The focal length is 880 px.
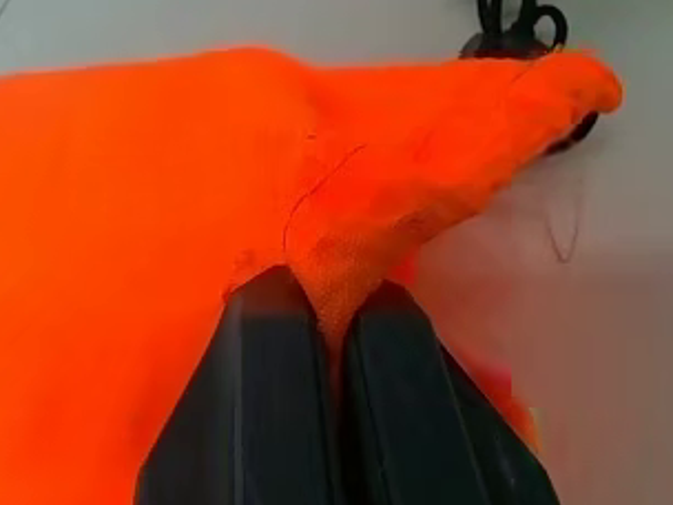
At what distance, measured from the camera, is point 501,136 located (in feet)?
0.30

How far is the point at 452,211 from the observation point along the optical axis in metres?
0.09

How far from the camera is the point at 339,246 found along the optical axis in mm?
82

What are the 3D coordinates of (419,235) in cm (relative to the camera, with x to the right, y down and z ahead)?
(0.8, -0.2, 8.5)

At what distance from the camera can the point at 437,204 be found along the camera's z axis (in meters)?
0.09

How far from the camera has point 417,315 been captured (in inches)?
3.07

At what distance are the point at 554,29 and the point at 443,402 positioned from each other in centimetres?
14.0

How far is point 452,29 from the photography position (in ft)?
0.69

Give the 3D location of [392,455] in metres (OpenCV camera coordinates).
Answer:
(0.004, 0.015, 0.067)

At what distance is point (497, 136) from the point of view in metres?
0.09

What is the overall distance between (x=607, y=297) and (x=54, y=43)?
219mm

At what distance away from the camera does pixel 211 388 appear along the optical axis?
0.07 m

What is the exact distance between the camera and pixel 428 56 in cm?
20.9

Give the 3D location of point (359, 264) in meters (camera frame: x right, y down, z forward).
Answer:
(0.002, 0.001, 0.082)
